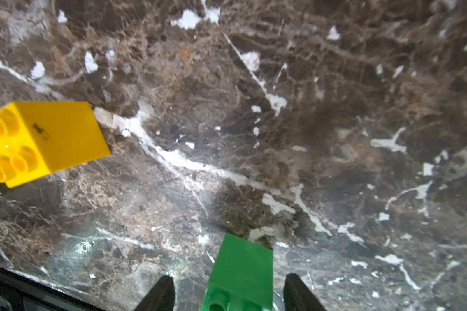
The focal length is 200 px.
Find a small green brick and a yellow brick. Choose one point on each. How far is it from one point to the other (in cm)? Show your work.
Small green brick: at (237, 307), depth ≈ 9.1 cm
Yellow brick: at (38, 138), depth ≈ 9.0 cm
Offset across the image ≈ 11.7 cm
Depth offset = 9.1 − 9.0 = 0.1 cm
Straight-line distance = √(offset across the image² + depth offset²) = √(11.7² + 0.1²) = 11.7 cm
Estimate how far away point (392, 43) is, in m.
0.082
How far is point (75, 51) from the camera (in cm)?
11.2
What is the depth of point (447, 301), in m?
0.110
